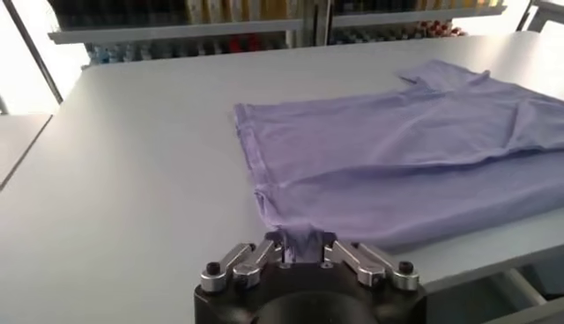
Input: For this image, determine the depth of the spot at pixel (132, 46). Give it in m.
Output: About 1.200 m
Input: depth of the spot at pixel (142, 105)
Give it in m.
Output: About 0.492 m
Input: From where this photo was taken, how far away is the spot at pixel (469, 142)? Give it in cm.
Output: About 41.5 cm
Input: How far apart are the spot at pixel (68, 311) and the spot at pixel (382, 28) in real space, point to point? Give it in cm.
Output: About 161.6 cm
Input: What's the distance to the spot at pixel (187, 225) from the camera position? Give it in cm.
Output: About 30.8 cm
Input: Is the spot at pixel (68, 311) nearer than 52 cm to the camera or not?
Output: Yes
